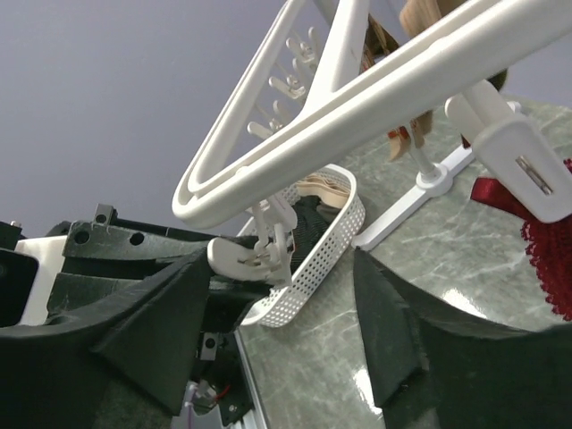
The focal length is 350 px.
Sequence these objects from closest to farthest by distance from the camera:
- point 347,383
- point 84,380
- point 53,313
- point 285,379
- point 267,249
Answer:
point 84,380 < point 267,249 < point 53,313 < point 347,383 < point 285,379

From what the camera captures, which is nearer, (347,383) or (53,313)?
(53,313)

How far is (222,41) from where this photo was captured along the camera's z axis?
689 millimetres

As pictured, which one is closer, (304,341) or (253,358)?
(304,341)

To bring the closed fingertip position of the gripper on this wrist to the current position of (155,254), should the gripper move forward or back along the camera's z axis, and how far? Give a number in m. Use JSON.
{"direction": "forward", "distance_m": 0.034}

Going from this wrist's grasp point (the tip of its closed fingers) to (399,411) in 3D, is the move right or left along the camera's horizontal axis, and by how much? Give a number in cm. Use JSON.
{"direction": "right", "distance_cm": 3.1}

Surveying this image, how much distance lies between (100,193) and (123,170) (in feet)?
0.237

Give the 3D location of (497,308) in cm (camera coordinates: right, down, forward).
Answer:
(26.8, 12.6, 45.6)

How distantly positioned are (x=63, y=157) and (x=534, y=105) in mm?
881

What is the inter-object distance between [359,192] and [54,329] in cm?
71.8

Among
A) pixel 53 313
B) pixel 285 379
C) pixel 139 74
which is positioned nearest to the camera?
pixel 53 313

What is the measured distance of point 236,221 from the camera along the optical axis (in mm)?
870

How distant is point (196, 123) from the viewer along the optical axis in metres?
0.743

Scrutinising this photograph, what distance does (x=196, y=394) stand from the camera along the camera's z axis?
26.94 inches

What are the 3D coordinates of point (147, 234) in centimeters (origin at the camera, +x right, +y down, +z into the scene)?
(-7.9, 1.2, 19.0)

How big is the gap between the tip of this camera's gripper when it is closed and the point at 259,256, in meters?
0.011

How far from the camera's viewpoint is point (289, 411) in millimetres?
561

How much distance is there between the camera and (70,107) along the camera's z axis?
2.153ft

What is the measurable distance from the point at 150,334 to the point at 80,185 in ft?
2.486

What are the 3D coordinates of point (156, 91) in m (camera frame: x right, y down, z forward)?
(-0.269, -0.239, 0.691)

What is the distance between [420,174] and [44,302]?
0.573 m

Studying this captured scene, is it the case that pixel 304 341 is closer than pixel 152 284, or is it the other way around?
pixel 152 284

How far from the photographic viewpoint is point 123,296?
9.3cm

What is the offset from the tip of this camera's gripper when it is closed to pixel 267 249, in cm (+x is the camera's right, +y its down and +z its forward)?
(-0.6, -0.2, 0.5)

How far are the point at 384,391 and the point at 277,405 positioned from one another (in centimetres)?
55.7

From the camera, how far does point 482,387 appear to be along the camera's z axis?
0.053m

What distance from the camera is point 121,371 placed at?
7.4 cm
